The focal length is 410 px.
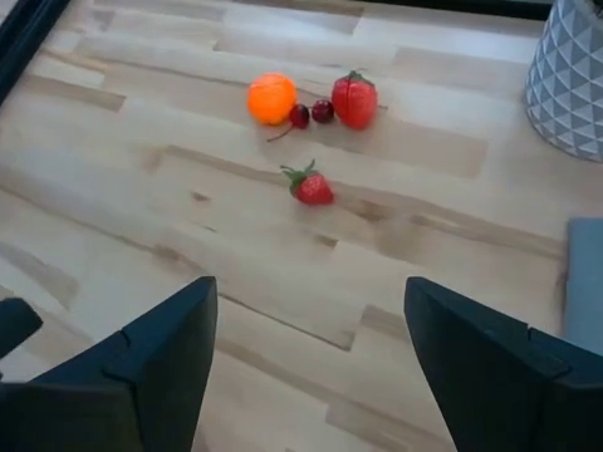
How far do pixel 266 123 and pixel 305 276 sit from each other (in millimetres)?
165

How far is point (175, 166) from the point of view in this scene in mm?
447

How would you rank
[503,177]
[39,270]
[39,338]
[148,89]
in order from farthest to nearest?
1. [148,89]
2. [39,270]
3. [39,338]
4. [503,177]

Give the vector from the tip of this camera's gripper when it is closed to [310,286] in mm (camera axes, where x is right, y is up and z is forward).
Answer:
(2, -36, 257)

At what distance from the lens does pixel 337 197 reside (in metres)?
0.390

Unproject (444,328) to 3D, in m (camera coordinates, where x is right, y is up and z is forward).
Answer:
(0.030, -0.022, 0.088)

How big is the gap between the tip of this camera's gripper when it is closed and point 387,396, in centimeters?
25.0

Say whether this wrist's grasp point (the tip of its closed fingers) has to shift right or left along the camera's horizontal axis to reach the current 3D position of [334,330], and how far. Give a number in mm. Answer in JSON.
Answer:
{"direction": "right", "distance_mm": 22}

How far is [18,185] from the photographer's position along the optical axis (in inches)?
19.48

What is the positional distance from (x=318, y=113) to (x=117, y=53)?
0.315 meters

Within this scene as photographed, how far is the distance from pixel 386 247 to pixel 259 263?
117 mm

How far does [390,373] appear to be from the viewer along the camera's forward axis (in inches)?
12.94

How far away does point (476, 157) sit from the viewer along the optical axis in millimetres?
373

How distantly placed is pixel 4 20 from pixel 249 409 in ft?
2.182

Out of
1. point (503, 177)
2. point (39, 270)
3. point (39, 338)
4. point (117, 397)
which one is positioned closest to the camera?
point (117, 397)

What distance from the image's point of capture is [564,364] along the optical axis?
0.208ft

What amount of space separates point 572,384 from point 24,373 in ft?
1.599

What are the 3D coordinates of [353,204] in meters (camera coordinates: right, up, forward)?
(0.048, 0.021, 0.384)

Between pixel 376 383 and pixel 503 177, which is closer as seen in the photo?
pixel 376 383

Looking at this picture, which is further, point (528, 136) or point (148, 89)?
point (148, 89)

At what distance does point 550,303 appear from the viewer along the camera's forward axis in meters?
0.321

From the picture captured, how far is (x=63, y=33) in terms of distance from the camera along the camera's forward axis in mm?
578

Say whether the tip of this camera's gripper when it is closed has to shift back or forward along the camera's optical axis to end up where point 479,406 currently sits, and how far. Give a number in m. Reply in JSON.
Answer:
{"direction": "back", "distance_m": 0.032}

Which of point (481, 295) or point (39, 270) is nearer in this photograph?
point (481, 295)

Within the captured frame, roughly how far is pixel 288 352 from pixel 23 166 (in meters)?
0.420

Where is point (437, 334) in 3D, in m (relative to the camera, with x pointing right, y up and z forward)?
(0.030, -0.024, 0.091)

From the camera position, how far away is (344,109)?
39.1 centimetres
